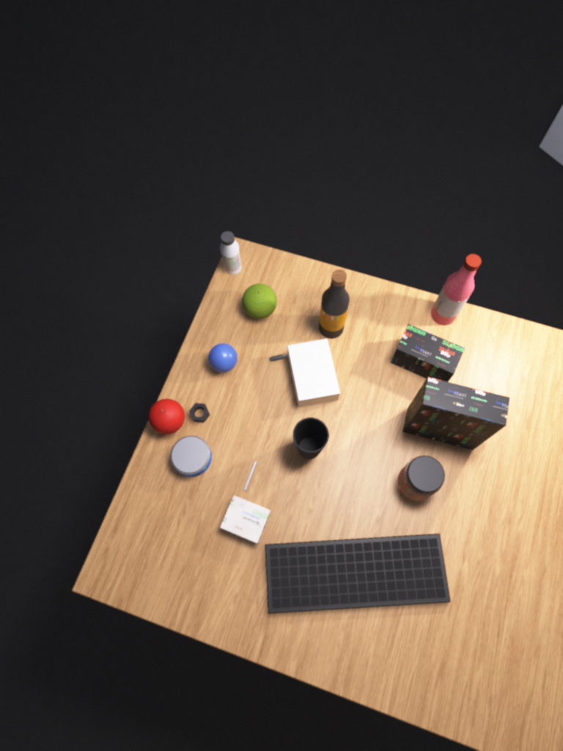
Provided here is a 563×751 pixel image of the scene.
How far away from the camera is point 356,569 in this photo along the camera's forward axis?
108.3cm

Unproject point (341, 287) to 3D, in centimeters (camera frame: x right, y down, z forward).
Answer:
(12.2, -17.7, 109.8)

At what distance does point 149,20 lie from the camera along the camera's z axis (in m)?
2.859

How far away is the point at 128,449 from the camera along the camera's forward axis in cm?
202.6

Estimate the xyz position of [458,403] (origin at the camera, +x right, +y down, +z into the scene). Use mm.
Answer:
(331, 53, 1015)

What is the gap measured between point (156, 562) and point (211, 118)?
220.4 centimetres

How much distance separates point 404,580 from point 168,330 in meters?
1.450

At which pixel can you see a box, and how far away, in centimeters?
(455,414), 101.5 centimeters

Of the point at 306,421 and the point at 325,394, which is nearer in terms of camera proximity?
the point at 306,421

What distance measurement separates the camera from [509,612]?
3.492ft

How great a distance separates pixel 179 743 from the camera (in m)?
1.687

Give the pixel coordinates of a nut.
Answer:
[199, 407]

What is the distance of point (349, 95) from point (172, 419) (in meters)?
2.160

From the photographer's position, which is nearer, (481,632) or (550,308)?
(481,632)

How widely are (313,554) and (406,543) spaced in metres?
0.190

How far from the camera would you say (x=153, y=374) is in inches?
84.00

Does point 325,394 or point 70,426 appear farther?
point 70,426

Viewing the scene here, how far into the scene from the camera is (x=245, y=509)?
1114mm

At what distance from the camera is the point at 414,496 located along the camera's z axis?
1.107 metres
